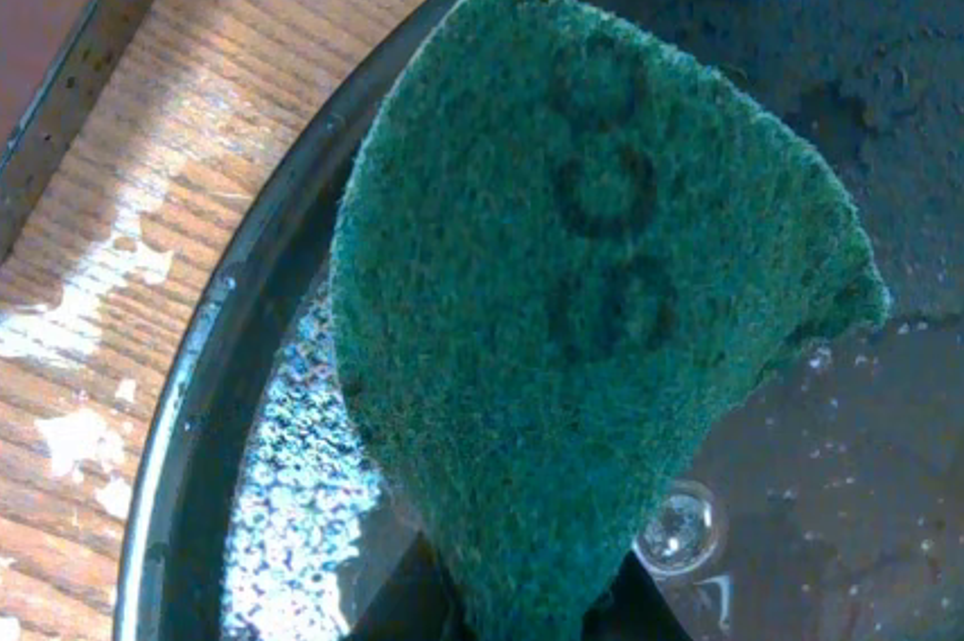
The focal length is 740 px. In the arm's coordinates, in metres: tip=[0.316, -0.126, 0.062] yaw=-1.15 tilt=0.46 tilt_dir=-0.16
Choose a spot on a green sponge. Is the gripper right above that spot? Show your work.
Green sponge: pixel (599, 244)
Where the gripper would land: (510, 529)
Gap right in the image ≈ 0.003 m
Gap up in the image ≈ 0.038 m
Image right, in the arm's axes = (cos(yaw), sin(yaw)) = (cos(-1.15), sin(-1.15)) = (0.408, -0.913)
Image up, in the arm's axes = (-sin(yaw), cos(yaw)) = (0.913, 0.408)
Move = gap right * image right + gap up * image up = 0.003 * (0.408, -0.913) + 0.038 * (0.913, 0.408) = (0.036, 0.013) m
Target = tip + move = (0.316, -0.126) + (0.036, 0.013) = (0.352, -0.113) m
Length of the move = sqrt(0.036^2 + 0.013^2) = 0.038 m
Lined up (within 0.02 m)? 0.038 >= 0.02, so no
